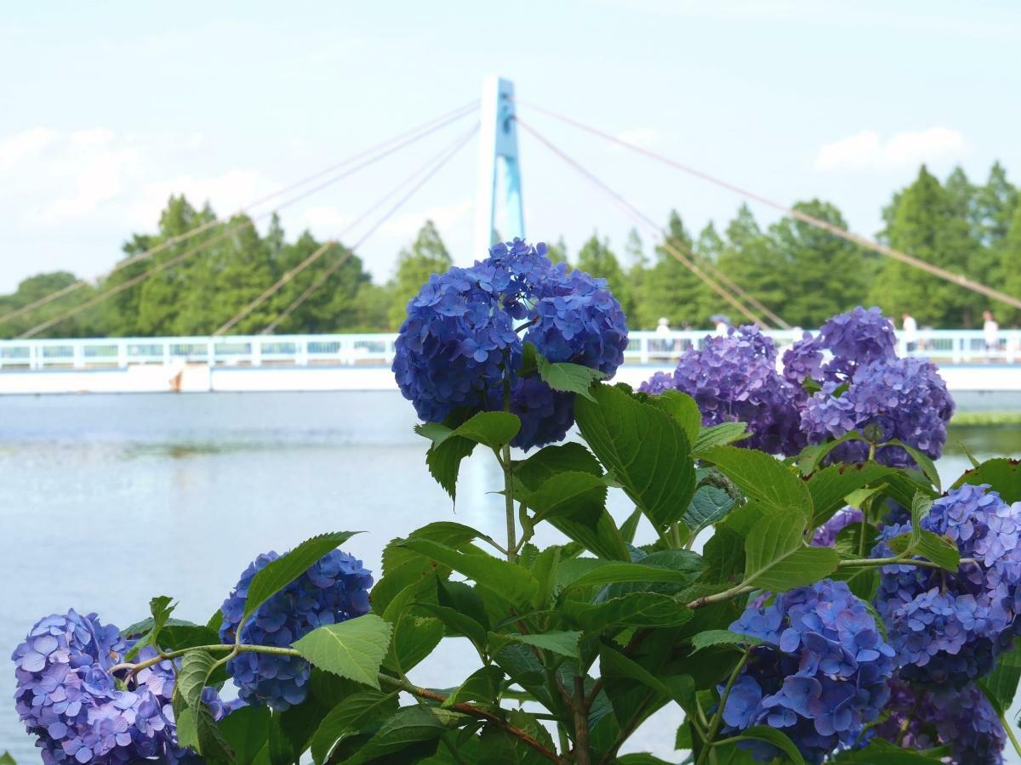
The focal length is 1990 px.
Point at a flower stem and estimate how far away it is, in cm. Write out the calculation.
Position in the image: (510, 505)
Edges: (505, 444), (512, 562)
Apparent span = √((512 - 505)² + (562 - 444)²) = 118 px
True span ≈ 9.0 cm
Distance from the camera = focal length × true span / apparent span = 1990 × 9.0 / 118 = 151.8 cm
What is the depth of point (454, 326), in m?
1.487
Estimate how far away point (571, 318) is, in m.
1.506
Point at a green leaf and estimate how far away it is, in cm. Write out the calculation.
Position in the image: (639, 450)
Edges: (592, 388), (684, 509)
Apparent span = √((684 - 592)² + (509 - 388)²) = 152 px
True span ≈ 11.2 cm
Distance from the camera = focal length × true span / apparent span = 1990 × 11.2 / 152 = 146.6 cm
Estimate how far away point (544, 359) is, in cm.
149.4
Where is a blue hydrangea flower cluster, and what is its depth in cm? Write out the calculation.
Position in the image: (491, 341)
Edges: (393, 365), (622, 312)
Apparent span = √((622 - 393)² + (365 - 312)²) = 235 px
True span ≈ 17.9 cm
Distance from the camera = focal length × true span / apparent span = 1990 × 17.9 / 235 = 151.6 cm
